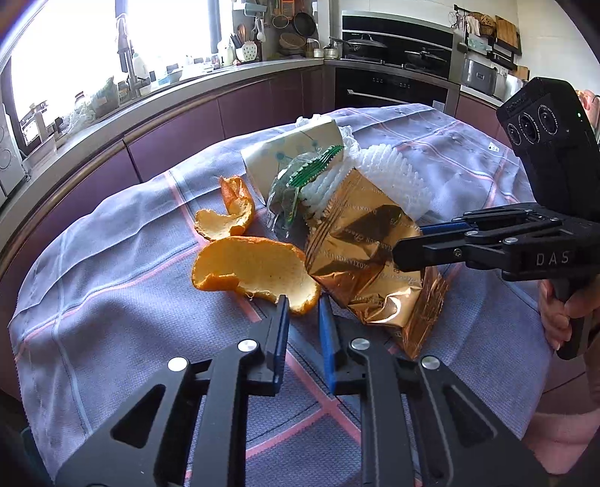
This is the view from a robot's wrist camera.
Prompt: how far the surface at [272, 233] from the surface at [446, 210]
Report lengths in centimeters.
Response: Roughly 16.7 cm.

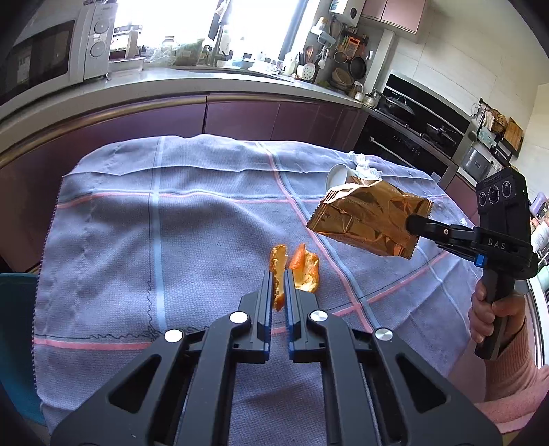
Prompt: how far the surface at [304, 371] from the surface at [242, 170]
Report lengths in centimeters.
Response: Roughly 23.7 cm.

